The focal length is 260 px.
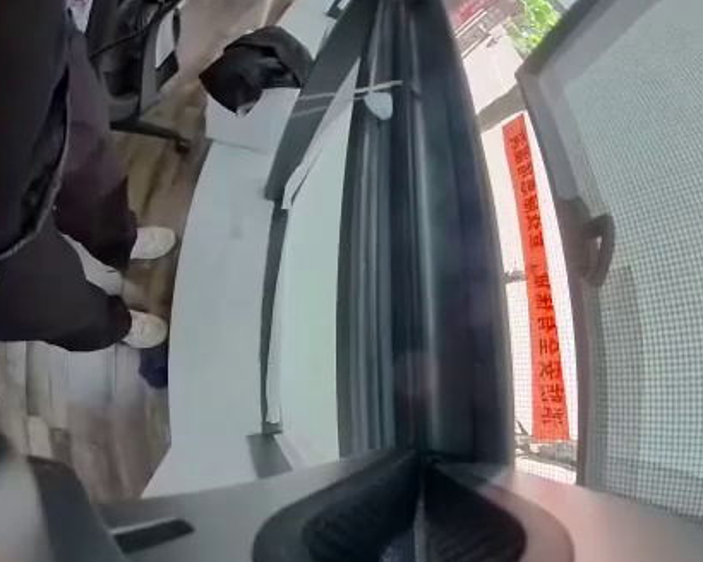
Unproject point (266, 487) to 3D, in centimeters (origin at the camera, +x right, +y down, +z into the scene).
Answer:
(-2.8, 5.9, 6.3)

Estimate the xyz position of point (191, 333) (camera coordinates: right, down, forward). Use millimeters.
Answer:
(-530, 154, 812)

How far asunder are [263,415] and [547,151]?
3.411 ft

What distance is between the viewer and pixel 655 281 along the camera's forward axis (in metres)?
0.174

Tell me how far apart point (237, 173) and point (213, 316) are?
543mm

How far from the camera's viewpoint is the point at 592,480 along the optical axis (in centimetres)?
18.1

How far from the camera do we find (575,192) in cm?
28.8

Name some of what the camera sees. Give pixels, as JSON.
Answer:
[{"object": "bar", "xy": [419, 230]}]

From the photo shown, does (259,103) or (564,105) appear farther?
(259,103)

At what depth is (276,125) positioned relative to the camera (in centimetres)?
92.1

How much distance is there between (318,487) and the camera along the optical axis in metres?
0.062

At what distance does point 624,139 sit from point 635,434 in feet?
1.336

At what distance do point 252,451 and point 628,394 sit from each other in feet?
3.270

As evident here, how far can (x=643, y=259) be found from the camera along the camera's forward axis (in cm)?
19.2

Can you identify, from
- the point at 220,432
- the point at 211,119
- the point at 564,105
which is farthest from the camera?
the point at 211,119

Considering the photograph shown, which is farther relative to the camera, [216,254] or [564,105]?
[216,254]

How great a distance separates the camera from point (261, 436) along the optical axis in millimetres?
794

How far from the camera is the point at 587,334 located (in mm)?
241
